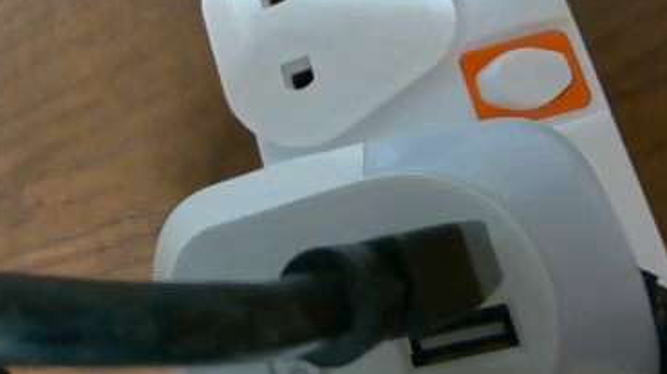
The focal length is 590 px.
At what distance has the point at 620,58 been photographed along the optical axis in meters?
0.130

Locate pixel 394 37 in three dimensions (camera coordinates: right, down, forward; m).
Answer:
(0.011, -0.028, 0.110)

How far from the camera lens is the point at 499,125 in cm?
8.4

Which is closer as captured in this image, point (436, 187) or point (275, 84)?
point (436, 187)

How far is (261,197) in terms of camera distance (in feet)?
0.277

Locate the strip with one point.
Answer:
[351, 0]

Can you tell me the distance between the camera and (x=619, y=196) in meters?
0.110

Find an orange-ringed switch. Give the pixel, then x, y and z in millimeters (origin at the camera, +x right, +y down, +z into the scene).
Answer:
(528, 76), at (35, -20, 109)

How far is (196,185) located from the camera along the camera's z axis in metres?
0.151

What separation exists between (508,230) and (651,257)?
0.049 m

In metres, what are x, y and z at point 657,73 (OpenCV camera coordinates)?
(0.068, -0.024, 0.129)

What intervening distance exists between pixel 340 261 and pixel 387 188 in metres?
0.035

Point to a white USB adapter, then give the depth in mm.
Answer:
(552, 217), 77 mm

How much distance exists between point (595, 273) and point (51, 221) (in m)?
0.139

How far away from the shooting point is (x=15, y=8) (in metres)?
0.166

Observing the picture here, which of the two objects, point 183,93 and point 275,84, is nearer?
point 275,84

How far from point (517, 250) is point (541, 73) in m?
0.047

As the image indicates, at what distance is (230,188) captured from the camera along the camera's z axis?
0.088m

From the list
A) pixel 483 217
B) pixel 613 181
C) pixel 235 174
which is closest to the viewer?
pixel 483 217

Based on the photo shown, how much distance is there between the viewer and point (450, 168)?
0.079 meters
